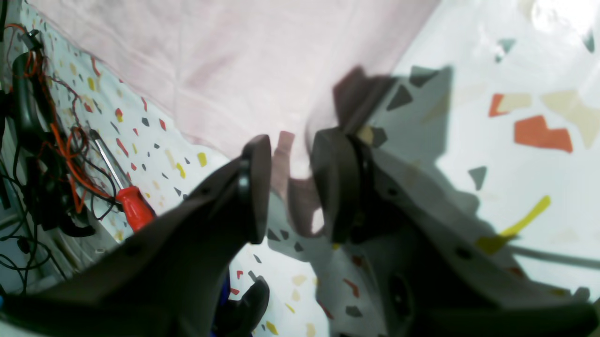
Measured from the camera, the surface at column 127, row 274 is 2 inches away.
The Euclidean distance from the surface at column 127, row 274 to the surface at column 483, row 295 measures 3 inches.
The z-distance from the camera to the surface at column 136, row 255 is 2 inches.
